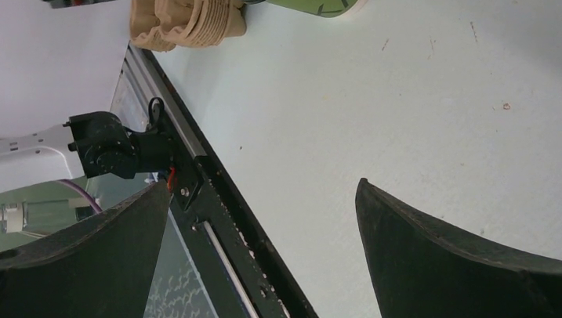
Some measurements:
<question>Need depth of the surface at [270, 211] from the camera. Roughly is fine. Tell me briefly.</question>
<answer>Approximately 39 cm.</answer>
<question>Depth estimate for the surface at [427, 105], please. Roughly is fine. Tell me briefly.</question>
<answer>It's 26 cm away.</answer>
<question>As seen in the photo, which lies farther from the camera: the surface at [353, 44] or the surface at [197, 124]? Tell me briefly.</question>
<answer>The surface at [197, 124].</answer>
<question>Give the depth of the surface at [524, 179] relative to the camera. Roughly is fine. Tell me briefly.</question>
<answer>Depth: 22 cm.</answer>
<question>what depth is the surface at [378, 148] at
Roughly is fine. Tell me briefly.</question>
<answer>Maybe 29 cm.</answer>
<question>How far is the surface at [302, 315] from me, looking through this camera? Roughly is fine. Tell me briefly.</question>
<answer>It's roughly 36 cm from the lens.</answer>
